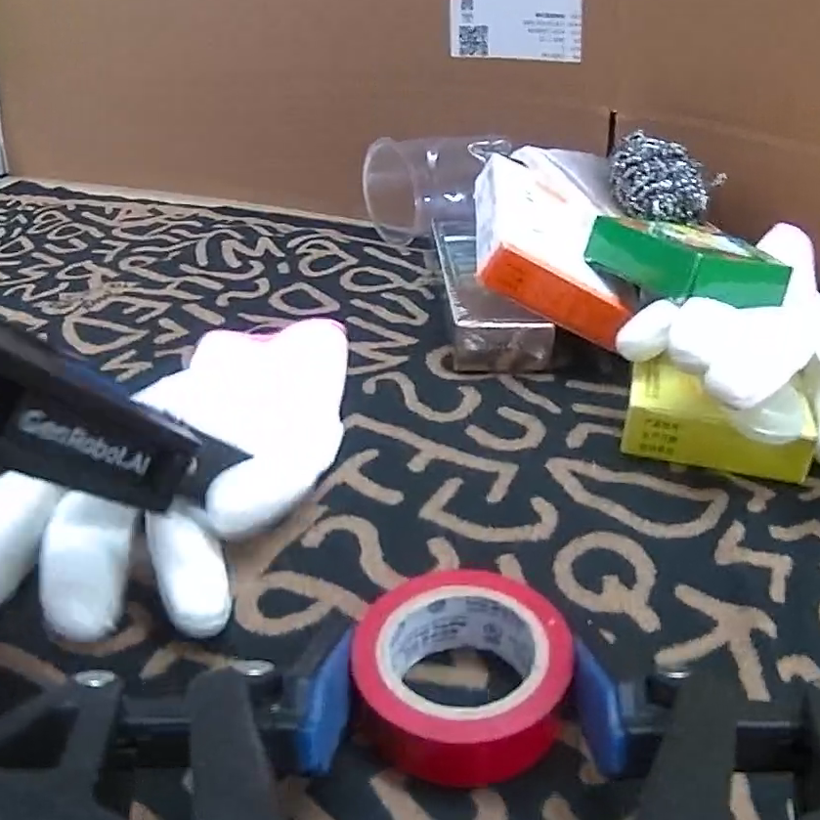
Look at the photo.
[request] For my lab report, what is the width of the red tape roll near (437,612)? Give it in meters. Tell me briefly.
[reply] The red tape roll near (437,612) measures 0.038 meters across.
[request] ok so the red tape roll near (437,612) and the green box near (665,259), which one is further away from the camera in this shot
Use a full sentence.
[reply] Of the red tape roll near (437,612) and the green box near (665,259), the more remote from the camera is the green box.
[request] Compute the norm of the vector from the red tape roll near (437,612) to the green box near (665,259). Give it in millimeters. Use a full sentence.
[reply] The distance of the red tape roll near (437,612) from the green box near (665,259) is about 167 millimeters.
